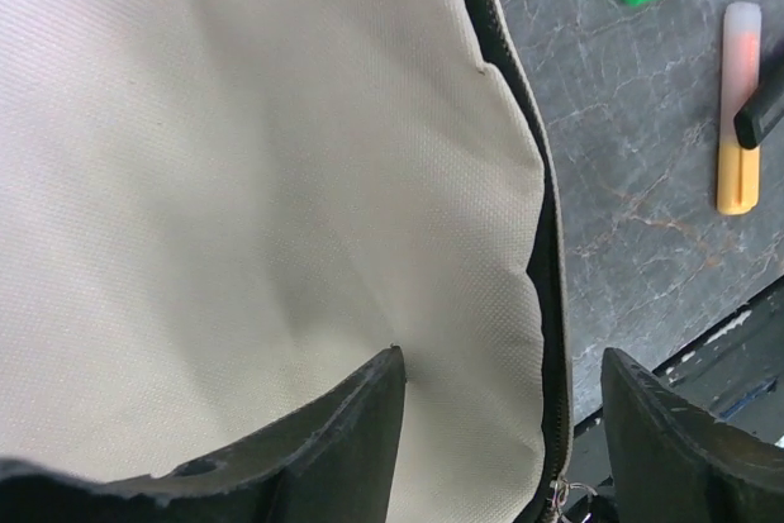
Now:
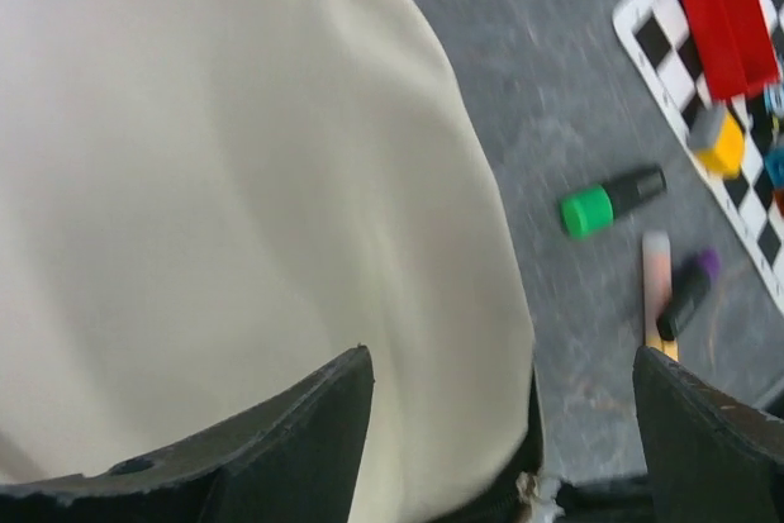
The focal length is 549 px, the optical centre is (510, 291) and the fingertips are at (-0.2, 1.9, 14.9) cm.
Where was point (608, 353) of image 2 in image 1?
[670, 163]
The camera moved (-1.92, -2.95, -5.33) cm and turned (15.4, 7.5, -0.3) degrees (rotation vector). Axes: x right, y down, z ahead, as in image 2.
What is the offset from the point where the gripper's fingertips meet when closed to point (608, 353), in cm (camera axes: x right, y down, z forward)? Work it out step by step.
Match in image 1: (670, 163)
Lens distortion: small
With the camera's turn undone = (670, 163) rotated by (-15.4, -7.5, 0.3) degrees = (591, 315)
Shift in y = 315 - 353 = -38 px
Pixels from centre = 315 - 291 = 24 px
Depth = (focal length * move down - pixels from centre * move ahead) / shift = (549 * (-2.95) - 24 * (-5.33)) / (-38) = (-1619.55 - (-127.92)) / (-38) = -1491.63 / (-38) = 39.3 cm
Right of the camera = (x - centre x) * depth / focal length = (608 - 510) * 39.3 / 549 = 7.0 cm
Down from the camera = (y - centre y) * depth / focal length = (353 - 291) * 39.3 / 549 = 4.4 cm
From the fingertips = (right, down, depth) - fingertips = (7.0, 4.4, 39.3) - (-0.2, 1.9, 14.9) = (7.2, 2.5, 24.4) cm
If I closed now, would that point be between the fingertips? no
